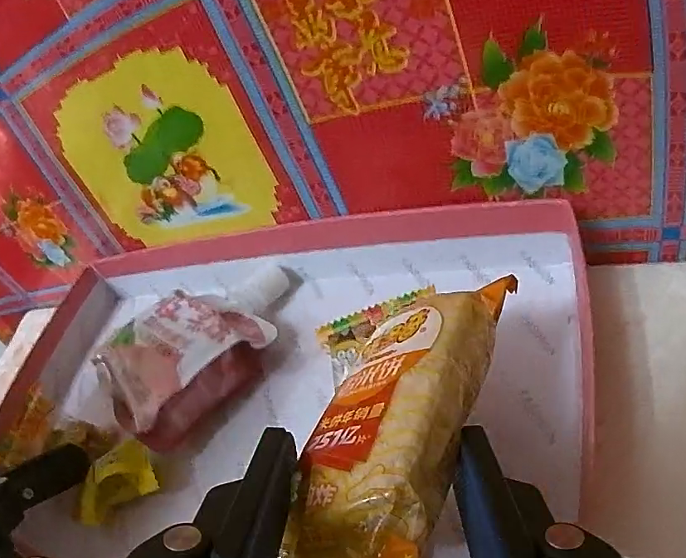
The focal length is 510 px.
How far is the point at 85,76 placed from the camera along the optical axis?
0.20 metres

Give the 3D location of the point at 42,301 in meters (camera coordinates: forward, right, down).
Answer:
(0.364, -0.245, 0.015)

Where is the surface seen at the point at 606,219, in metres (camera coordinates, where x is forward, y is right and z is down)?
(0.190, 0.108, -0.026)

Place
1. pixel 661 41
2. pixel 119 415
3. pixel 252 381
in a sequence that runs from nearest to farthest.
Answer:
1. pixel 661 41
2. pixel 119 415
3. pixel 252 381

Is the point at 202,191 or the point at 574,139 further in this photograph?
the point at 202,191

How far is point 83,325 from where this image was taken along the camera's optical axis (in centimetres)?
29.3

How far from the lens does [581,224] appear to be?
0.20 m

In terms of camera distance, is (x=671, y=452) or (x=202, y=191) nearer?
(x=671, y=452)

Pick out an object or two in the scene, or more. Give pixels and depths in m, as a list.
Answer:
- orange biscuit bag [410, 417]: 0.106 m

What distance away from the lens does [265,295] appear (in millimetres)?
249

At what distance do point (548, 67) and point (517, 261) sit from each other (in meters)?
0.09

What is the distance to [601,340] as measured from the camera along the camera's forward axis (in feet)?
0.57

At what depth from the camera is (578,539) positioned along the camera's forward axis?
0.07m

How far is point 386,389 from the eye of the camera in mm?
116

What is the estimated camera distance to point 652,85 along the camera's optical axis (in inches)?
5.62

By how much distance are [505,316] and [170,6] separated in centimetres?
17.9

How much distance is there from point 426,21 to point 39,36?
0.17 m

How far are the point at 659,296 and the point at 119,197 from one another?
0.866 ft
